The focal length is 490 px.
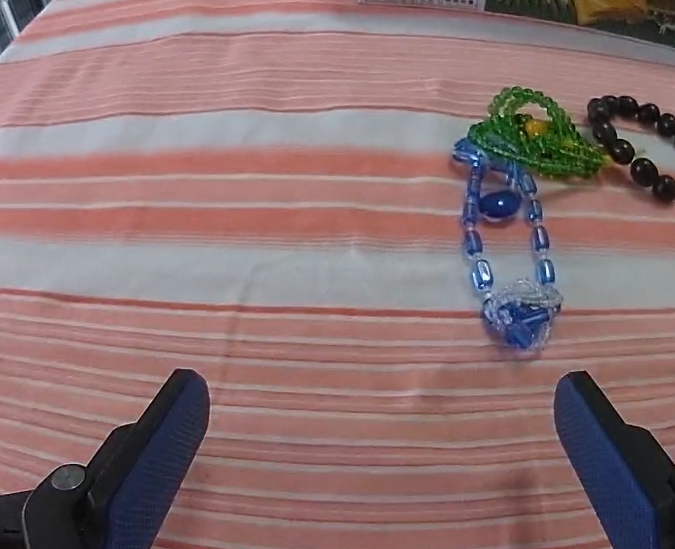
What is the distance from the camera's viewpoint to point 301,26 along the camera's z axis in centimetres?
27.9

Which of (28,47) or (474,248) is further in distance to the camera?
(28,47)

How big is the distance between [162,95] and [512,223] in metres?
0.193

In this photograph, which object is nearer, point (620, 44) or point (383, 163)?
point (383, 163)

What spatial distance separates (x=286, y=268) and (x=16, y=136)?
19.8 centimetres

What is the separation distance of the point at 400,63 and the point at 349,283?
5.78 inches

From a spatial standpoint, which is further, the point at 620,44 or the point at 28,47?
the point at 28,47

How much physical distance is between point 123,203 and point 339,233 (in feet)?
0.317

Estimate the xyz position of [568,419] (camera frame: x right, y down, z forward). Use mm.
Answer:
(54, 36, 104)

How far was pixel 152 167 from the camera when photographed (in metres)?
0.209

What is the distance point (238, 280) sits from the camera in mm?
173

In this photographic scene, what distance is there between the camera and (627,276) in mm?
165

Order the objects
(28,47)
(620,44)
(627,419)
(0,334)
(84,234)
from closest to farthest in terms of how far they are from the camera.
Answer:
(627,419), (0,334), (84,234), (620,44), (28,47)

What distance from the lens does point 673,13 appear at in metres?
0.245

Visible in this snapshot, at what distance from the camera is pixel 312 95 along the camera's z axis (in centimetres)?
23.3

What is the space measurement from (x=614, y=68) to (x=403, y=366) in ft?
0.788

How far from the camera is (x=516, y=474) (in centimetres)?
12.8

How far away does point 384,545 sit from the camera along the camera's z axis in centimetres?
12.0

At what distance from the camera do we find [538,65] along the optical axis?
25.0 cm

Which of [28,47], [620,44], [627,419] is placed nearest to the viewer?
[627,419]

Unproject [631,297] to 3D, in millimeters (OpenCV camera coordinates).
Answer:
(110, 10, 159)

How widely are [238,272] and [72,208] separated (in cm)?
9.3

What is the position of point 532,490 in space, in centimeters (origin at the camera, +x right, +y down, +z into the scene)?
(5.6, 6.4, 12.5)
